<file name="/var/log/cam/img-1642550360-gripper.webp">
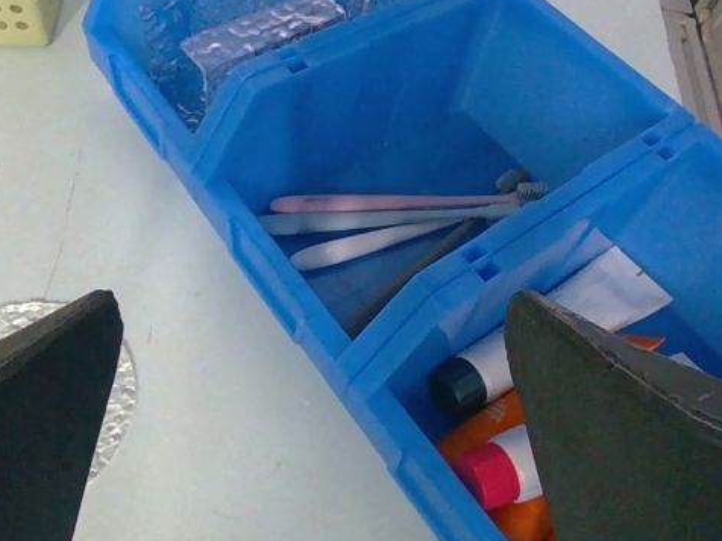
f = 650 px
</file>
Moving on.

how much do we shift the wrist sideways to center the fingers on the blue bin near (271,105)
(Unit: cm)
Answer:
2.1 to the left
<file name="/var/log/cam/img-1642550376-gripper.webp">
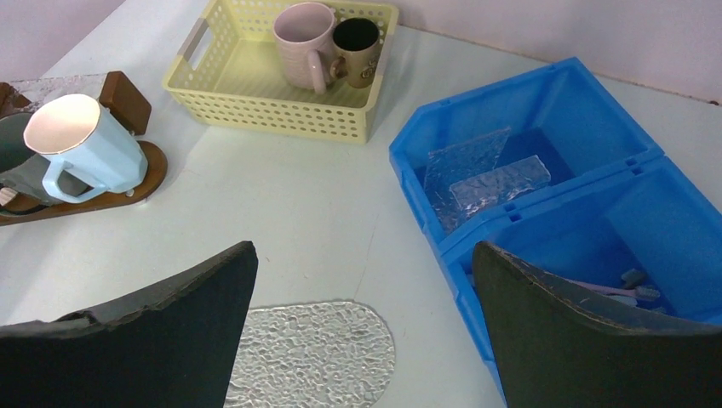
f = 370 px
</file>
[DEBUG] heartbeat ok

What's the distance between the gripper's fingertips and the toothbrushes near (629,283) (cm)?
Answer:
39.0
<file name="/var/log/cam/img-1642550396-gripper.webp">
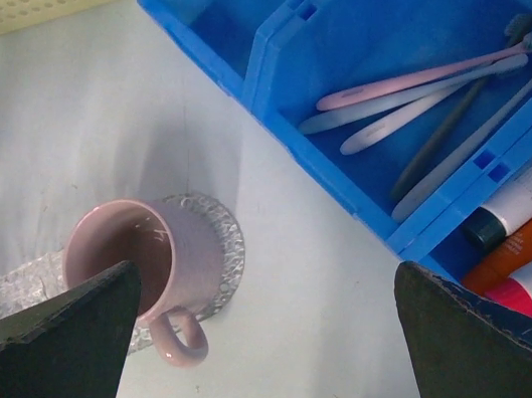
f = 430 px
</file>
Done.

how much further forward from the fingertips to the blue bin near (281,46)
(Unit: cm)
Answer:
17.6
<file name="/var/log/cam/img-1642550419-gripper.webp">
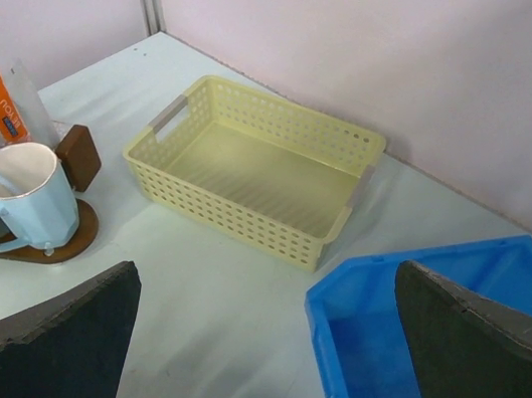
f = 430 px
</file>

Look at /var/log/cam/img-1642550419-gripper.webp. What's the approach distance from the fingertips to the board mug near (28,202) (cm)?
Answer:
21.0
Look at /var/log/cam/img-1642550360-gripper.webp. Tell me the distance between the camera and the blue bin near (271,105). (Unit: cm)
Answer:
35.8
